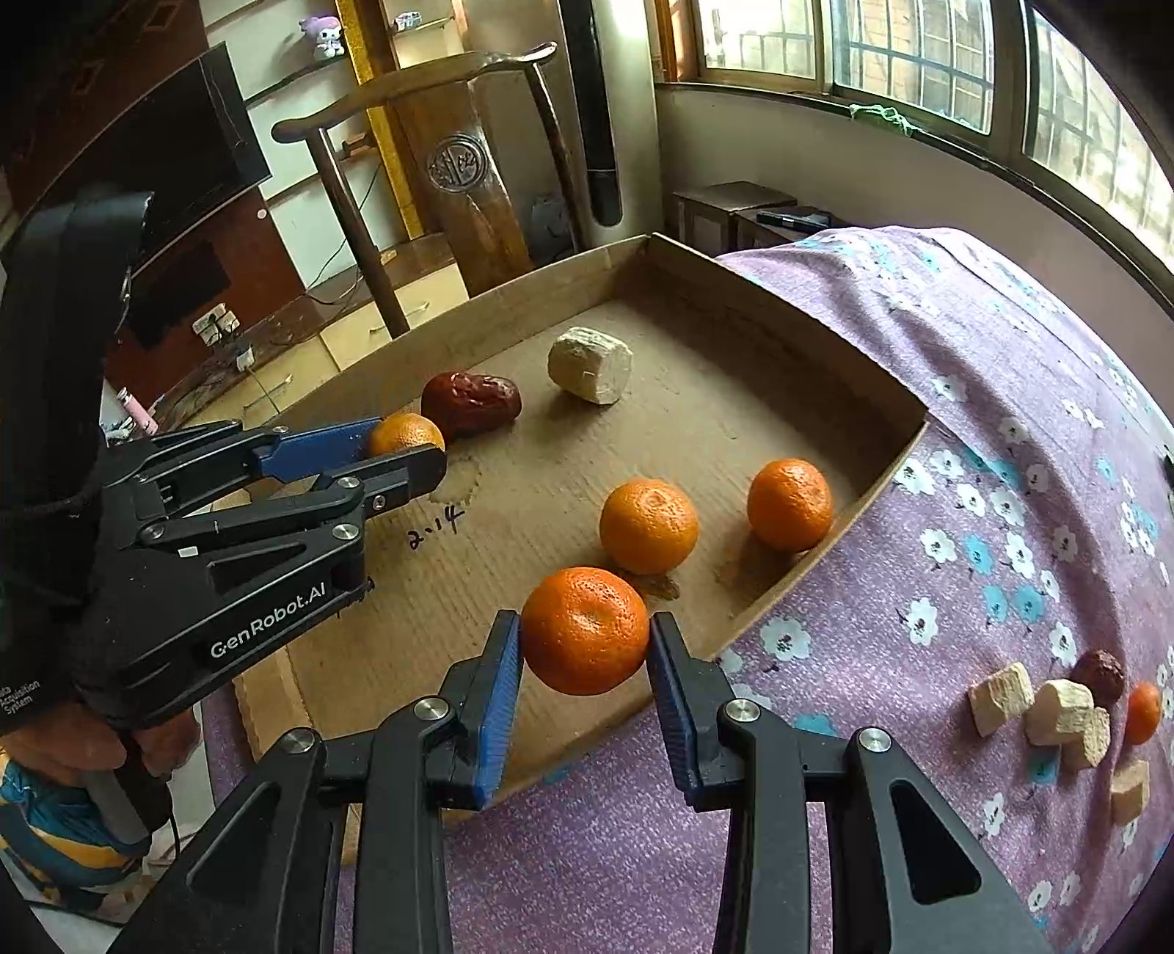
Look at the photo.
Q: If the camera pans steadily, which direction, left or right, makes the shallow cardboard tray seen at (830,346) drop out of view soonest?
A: Left
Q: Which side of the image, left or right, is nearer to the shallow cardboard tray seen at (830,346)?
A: Right
